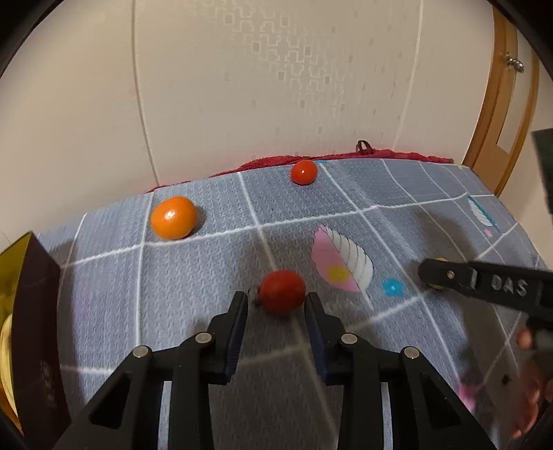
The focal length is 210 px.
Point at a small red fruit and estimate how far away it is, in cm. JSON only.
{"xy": [304, 172], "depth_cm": 21.9}
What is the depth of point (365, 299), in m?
0.14
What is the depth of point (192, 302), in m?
0.13
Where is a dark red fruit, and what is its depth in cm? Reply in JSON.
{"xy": [282, 291], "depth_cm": 11.8}
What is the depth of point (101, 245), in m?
0.16
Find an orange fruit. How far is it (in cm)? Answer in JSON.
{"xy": [173, 217], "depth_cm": 15.2}
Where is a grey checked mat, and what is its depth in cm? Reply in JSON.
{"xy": [193, 277], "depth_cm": 14.6}
